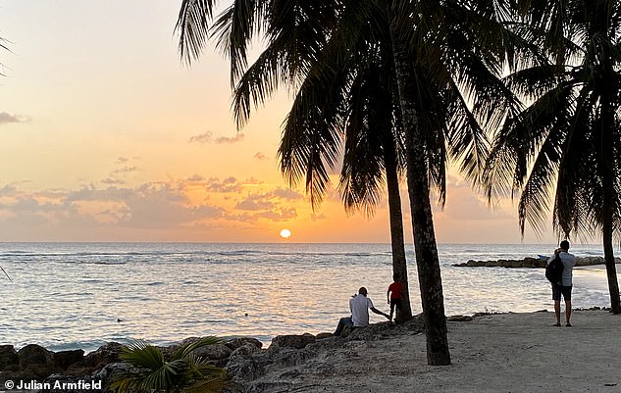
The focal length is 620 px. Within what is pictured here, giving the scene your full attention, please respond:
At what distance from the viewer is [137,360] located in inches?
216

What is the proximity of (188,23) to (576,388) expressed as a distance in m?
6.73

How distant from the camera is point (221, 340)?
624 cm

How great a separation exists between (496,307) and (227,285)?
1925 cm

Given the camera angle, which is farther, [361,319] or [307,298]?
[307,298]

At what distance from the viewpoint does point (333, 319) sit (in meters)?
24.2

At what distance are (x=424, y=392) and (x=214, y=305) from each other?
23.2m

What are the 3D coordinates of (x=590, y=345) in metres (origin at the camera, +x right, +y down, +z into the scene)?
(4.63, 2.47, 10.32)

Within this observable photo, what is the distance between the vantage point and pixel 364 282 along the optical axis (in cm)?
4581

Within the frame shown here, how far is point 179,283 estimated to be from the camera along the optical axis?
4272 cm

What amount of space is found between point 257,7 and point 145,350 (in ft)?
16.9

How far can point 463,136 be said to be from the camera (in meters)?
14.1

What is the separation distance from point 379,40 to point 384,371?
737 centimetres

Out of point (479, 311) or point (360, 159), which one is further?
point (479, 311)

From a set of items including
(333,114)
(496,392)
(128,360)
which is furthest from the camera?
(333,114)

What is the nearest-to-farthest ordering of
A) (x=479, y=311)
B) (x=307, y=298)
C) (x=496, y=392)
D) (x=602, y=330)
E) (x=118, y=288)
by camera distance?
(x=496, y=392) → (x=602, y=330) → (x=479, y=311) → (x=307, y=298) → (x=118, y=288)

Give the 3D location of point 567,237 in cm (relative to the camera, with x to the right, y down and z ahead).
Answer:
(632, 101, 1530)

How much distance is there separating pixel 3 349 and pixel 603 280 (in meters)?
41.2

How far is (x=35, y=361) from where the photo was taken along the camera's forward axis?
43.0 feet

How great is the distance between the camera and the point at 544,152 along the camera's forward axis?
49.1 feet

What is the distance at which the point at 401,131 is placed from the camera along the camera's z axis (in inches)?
575

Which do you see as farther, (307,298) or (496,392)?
(307,298)

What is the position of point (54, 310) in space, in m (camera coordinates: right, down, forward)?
(-11.61, 5.16, 28.23)
